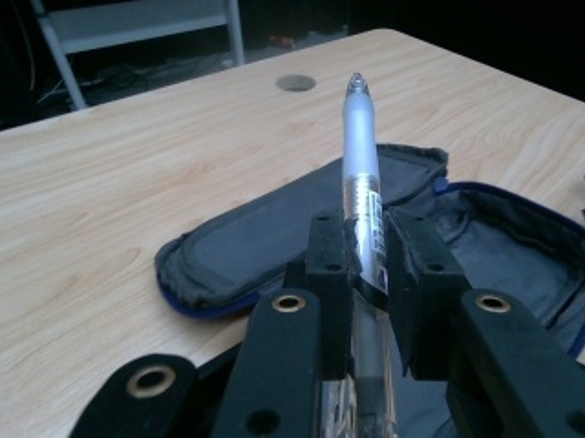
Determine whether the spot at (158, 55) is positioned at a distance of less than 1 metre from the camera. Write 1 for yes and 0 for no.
0
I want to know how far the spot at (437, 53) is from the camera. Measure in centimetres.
Somewhere near 56.3 centimetres.
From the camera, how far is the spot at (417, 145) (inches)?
15.4 inches, roughly.
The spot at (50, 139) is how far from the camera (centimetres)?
The camera is 41.6 centimetres from the spot at (50, 139).
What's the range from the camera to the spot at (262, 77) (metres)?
Close to 0.513 metres.
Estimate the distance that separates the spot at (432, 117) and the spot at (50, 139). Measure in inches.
The distance is about 15.6 inches.
